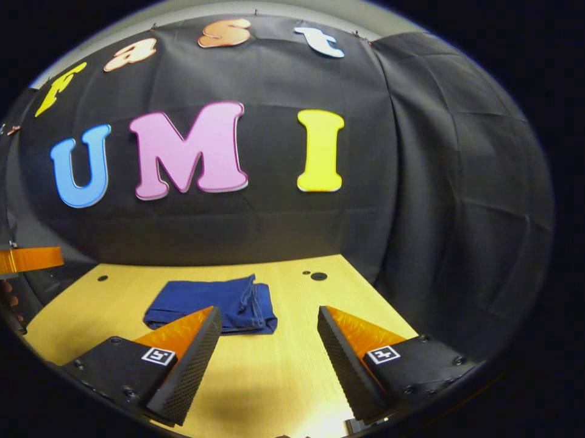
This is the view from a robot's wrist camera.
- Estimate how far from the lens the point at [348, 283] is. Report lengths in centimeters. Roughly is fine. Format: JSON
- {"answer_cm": 58}
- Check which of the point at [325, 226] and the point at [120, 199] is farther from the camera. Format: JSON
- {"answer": "point at [325, 226]"}
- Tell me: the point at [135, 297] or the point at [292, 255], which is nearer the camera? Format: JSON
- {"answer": "point at [135, 297]"}
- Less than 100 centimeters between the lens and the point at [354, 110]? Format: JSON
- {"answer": true}
